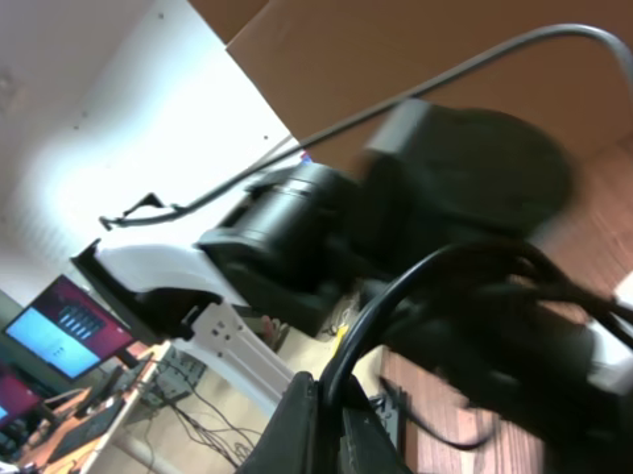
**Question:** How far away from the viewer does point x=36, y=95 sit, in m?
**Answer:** I'd say 2.672 m.

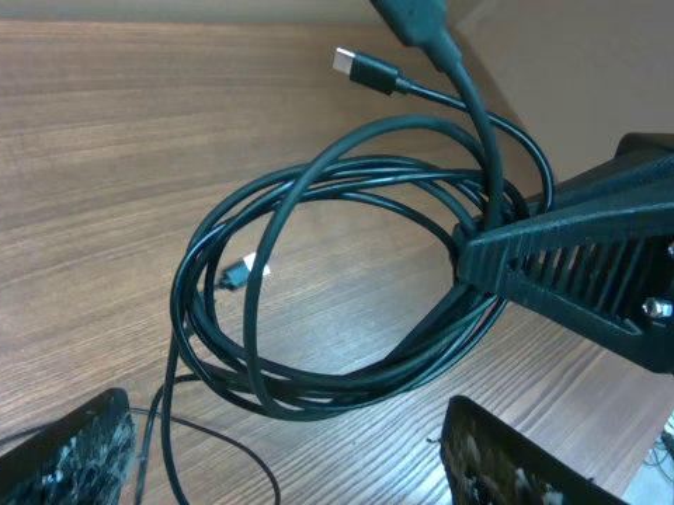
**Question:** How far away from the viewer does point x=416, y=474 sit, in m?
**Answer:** I'd say 0.478 m.

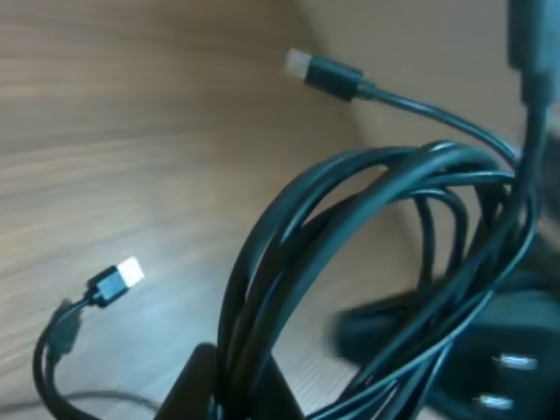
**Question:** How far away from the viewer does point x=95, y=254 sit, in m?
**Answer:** I'd say 0.417 m.

